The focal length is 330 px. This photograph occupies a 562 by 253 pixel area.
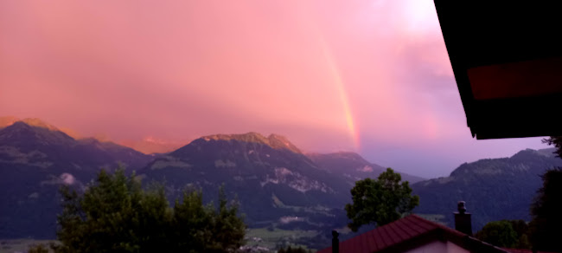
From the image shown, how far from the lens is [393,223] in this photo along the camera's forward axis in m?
21.0

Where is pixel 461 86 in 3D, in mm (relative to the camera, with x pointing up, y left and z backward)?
(276, -1239, -2264)

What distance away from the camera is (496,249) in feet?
29.2

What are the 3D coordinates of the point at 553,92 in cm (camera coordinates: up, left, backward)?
(23, -187, -226)

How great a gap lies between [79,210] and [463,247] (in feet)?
145

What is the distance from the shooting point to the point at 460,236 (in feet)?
37.6

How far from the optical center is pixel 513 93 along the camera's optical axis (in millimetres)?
2354

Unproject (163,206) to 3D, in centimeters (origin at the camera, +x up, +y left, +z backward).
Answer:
(-664, 973, -2736)

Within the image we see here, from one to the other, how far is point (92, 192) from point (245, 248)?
51.5ft

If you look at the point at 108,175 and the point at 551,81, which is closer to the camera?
the point at 551,81

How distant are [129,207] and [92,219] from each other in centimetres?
384

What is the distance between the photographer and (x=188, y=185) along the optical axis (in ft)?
98.1

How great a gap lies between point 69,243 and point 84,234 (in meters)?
2.16

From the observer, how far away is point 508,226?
159 feet

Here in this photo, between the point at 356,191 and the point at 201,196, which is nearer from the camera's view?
the point at 201,196

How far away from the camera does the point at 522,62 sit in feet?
6.72

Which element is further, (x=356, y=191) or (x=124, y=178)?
(x=356, y=191)

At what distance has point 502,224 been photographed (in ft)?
160

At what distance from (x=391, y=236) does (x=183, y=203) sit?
1797 cm

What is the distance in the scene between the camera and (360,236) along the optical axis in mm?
19641

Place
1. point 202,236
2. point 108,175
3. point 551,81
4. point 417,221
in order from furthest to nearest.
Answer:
point 108,175 > point 202,236 > point 417,221 > point 551,81

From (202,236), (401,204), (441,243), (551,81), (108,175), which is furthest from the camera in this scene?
(401,204)

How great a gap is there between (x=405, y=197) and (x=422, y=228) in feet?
119
